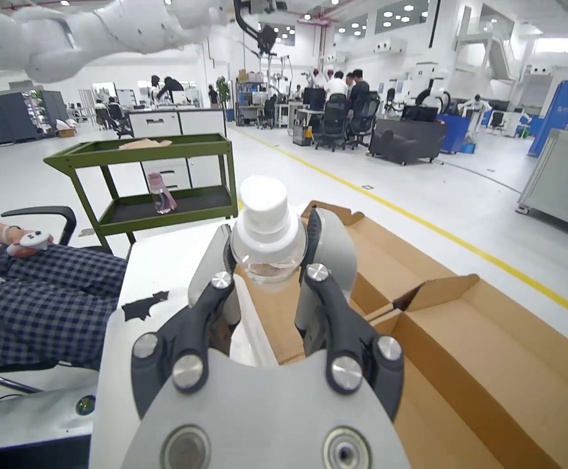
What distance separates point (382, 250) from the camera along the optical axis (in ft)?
1.799

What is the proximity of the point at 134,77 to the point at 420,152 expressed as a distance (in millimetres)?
6511

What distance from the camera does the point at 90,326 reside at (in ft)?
1.526

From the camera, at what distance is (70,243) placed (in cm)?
146.5

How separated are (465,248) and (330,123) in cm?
302.3

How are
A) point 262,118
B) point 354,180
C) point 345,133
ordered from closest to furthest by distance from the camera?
point 354,180 → point 345,133 → point 262,118

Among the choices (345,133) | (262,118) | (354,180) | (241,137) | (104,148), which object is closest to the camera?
(104,148)

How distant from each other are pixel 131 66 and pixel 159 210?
20.179 feet

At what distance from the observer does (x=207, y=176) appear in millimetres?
1922

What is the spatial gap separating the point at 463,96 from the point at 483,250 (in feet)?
13.976

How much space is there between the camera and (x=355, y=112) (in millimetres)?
3697

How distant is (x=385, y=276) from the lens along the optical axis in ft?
1.341

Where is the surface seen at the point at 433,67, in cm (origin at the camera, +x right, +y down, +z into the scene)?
(195.4, -201.3, 252.2)

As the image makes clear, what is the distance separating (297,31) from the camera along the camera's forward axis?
5.342 m

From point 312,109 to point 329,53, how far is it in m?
3.014

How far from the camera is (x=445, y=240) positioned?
151.4 cm

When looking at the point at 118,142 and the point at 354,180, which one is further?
the point at 354,180

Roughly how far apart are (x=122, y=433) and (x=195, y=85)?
6.773 meters

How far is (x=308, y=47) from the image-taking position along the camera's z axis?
5.534 meters

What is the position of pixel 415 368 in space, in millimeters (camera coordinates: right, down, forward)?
(202, 216, 303)

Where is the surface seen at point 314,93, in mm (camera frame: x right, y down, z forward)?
(632, -2444, 3868)

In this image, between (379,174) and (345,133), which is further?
(345,133)

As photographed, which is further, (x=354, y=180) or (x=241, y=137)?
(x=241, y=137)
